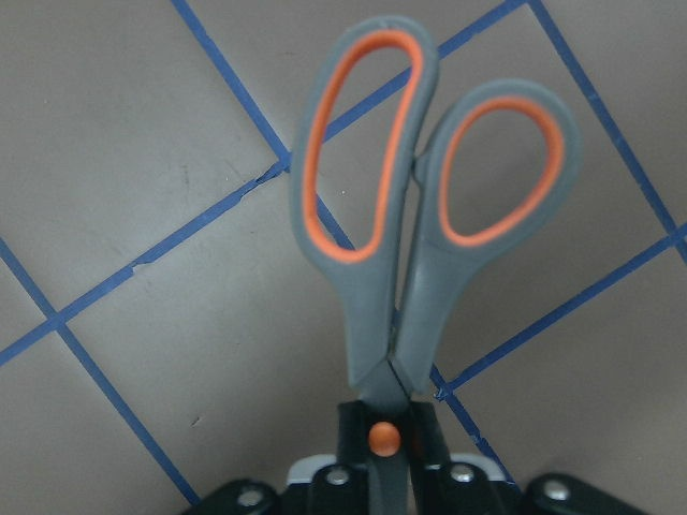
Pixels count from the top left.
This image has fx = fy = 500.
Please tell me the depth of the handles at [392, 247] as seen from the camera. Maybe 13.9 cm.
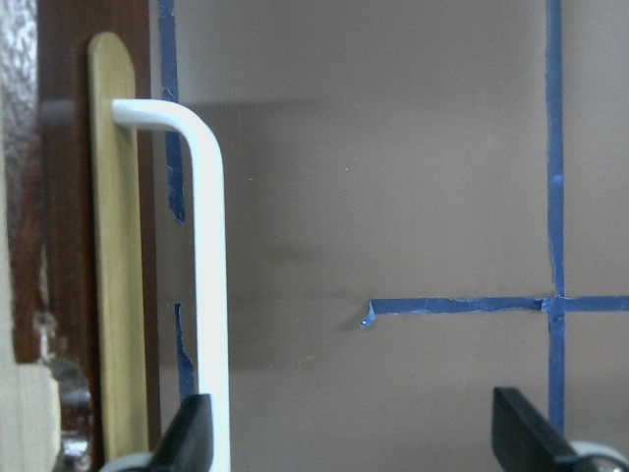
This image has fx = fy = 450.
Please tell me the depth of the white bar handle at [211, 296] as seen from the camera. Maybe 16.0 cm.
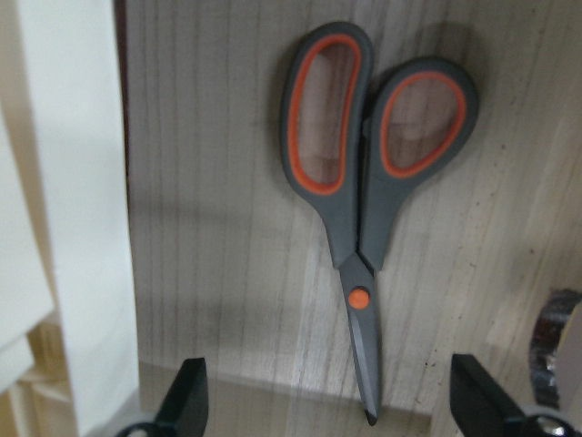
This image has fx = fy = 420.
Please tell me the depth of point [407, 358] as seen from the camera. Maybe 22.0 cm.
